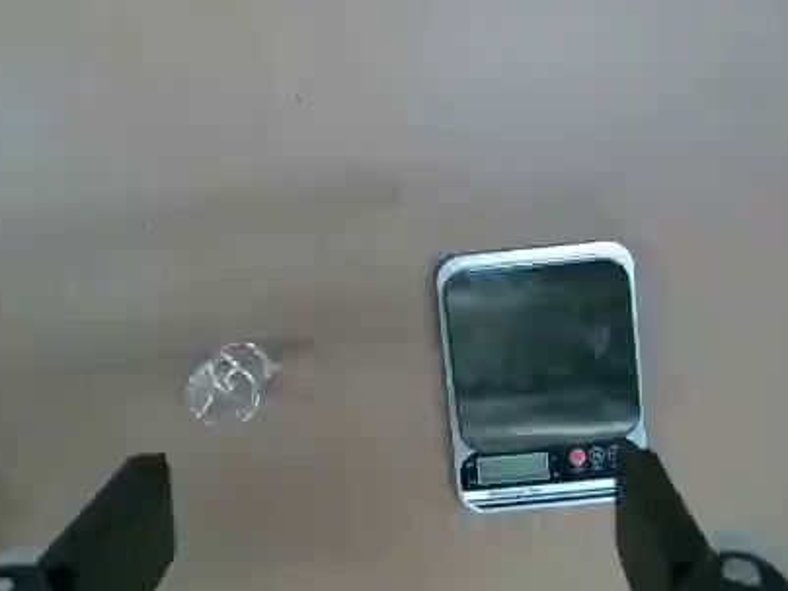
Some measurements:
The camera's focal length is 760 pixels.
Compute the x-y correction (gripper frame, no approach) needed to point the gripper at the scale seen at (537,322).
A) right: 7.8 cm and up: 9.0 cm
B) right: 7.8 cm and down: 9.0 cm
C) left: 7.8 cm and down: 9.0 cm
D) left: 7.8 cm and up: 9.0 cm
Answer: B)
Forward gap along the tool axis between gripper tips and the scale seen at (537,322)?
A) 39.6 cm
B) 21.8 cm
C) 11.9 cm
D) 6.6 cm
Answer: A)
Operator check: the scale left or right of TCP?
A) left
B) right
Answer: B)
